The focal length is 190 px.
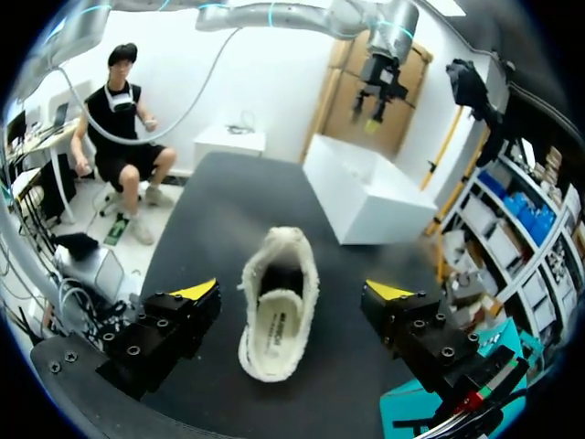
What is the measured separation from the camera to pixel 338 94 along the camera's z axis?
1.152 meters

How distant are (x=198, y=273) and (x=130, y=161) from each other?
114.3cm

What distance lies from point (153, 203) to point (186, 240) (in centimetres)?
136.8

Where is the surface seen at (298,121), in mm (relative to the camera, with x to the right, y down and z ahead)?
(51, -734, 1375)

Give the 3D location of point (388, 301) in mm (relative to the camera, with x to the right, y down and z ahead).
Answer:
(43, 37, 71)

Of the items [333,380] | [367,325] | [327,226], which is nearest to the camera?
[333,380]

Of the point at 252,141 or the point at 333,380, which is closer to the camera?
the point at 333,380

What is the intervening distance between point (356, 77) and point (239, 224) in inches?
52.81

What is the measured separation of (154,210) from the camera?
1.258m

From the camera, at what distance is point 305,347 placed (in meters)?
0.235

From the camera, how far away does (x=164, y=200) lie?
1.323 metres

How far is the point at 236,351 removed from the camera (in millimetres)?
206

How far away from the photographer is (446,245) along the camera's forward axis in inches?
69.35

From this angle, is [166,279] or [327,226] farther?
[327,226]

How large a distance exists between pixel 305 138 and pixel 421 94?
48.42 inches

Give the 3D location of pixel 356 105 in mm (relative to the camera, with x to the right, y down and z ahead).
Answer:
(160, -276, 409)

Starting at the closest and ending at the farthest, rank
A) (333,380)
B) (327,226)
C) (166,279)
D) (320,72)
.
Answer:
(333,380) → (166,279) → (327,226) → (320,72)

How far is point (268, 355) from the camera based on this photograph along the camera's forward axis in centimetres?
19.5

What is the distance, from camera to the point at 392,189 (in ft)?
2.078

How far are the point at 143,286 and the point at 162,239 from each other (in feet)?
0.349

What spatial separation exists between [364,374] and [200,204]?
46.7 centimetres

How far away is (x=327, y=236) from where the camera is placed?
443 mm
